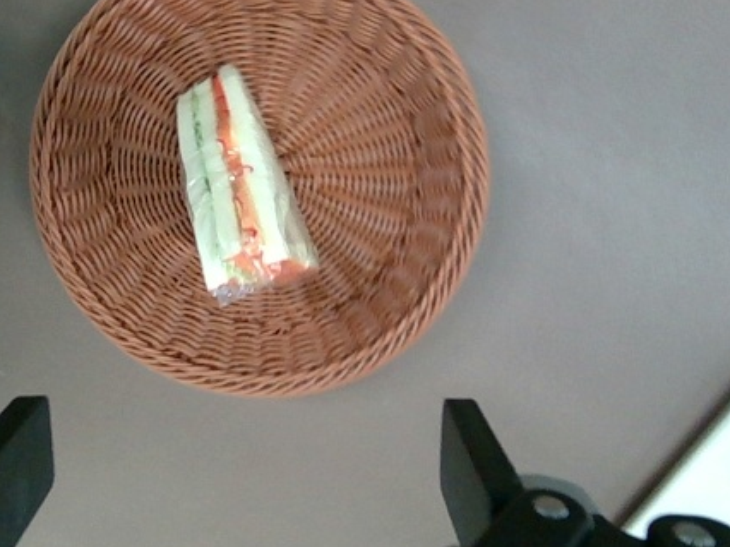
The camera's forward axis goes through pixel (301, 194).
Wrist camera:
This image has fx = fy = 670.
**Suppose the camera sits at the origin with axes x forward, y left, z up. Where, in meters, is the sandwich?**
(0.374, 0.034, -0.001)

